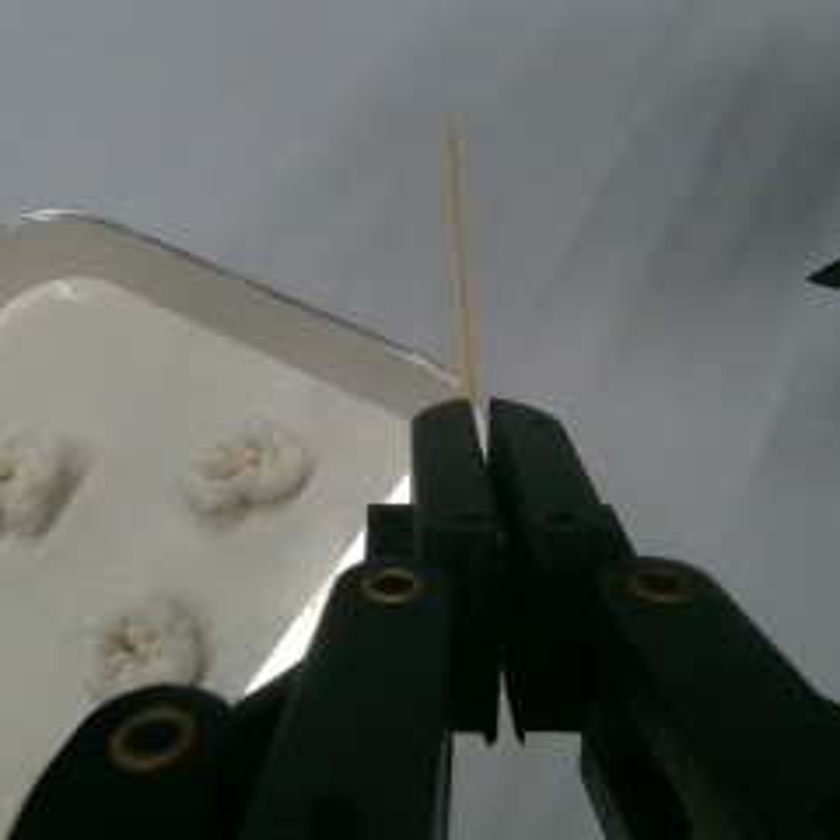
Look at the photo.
<question>Tell me the distance from the viewpoint to the dough ball near 246,467.</question>
<answer>0.173 m</answer>
<question>Please tell me how long the dough ball near 246,467 is.</question>
<answer>0.028 m</answer>
<question>Using depth, how far is the skewer near 460,264 from the dough ball near 246,467?</question>
<answer>0.083 m</answer>
<question>Quick one: depth of the skewer near 460,264?</question>
<answer>0.210 m</answer>
